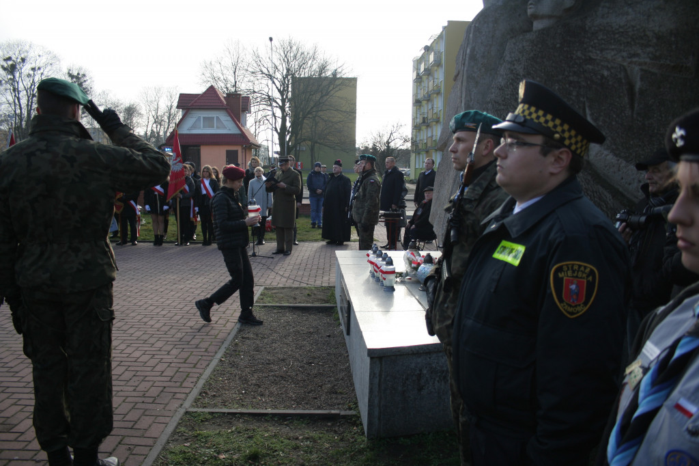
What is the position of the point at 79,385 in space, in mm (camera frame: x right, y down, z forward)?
(-1637, 921, 2988)

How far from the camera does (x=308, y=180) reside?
16641mm

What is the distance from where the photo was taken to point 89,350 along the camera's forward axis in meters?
3.01

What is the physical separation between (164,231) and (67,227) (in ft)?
37.2

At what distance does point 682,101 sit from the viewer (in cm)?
475

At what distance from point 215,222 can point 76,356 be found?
326 centimetres

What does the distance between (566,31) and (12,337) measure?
7182mm

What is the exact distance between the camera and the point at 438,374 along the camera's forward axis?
3619mm

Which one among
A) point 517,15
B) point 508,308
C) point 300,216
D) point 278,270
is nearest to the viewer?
point 508,308

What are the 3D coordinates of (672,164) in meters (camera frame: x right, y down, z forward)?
(2.32, -0.49, 3.54)

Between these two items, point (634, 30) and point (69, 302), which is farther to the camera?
point (634, 30)

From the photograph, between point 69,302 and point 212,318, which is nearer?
point 69,302

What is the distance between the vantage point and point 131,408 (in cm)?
403

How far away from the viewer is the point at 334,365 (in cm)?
507

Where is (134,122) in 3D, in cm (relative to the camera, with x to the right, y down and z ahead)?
(-2561, -1311, 5859)

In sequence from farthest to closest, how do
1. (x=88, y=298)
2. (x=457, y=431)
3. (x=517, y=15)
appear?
1. (x=517, y=15)
2. (x=88, y=298)
3. (x=457, y=431)

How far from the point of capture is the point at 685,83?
4754 millimetres

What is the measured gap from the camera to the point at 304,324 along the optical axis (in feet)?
21.1

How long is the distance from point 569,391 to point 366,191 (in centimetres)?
819

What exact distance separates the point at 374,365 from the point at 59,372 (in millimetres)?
2022

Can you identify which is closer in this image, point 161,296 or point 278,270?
point 161,296

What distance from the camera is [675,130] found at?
3.95 ft

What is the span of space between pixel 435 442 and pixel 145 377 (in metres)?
2.80
